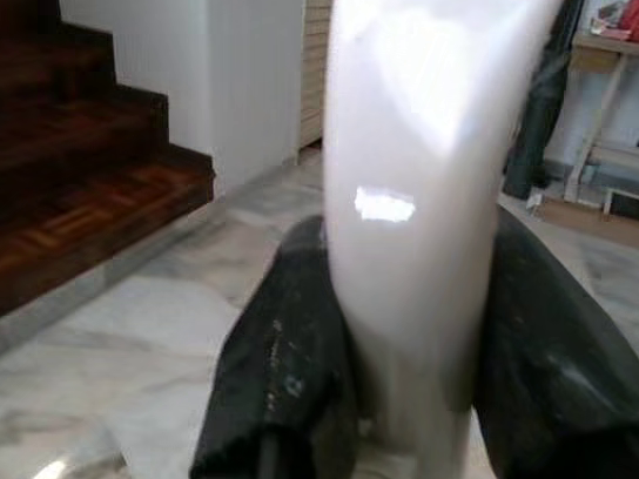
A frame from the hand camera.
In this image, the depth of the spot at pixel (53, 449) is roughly 36.4 inches.
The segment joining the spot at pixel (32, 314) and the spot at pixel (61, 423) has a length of 11.5 inches.
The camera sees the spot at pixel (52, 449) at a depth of 36.4 inches.
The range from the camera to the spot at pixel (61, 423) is 38.0 inches.
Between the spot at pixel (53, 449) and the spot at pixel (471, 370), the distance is 42.2 inches.
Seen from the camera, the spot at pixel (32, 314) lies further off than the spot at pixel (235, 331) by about 41.9 inches.
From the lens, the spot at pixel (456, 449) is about 2.9 inches away.
